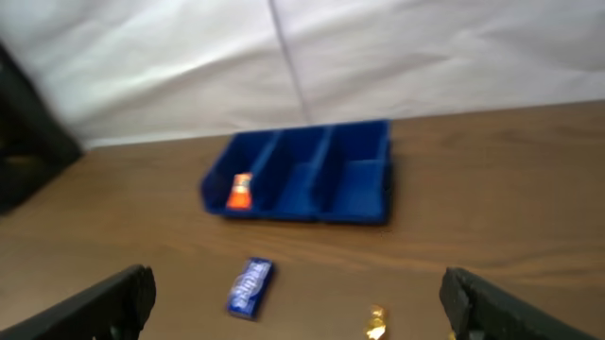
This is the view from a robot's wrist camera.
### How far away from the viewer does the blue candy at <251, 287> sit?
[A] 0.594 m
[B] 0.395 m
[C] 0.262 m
[B] 0.395 m

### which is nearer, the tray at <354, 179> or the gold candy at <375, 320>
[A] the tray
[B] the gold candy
[B] the gold candy

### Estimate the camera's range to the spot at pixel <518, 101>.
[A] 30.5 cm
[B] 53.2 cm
[B] 53.2 cm

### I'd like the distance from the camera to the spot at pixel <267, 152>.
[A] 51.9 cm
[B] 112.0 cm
[A] 51.9 cm

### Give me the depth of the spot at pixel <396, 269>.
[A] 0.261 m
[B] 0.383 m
[B] 0.383 m

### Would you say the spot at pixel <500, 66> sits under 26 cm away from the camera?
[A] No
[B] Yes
[A] No

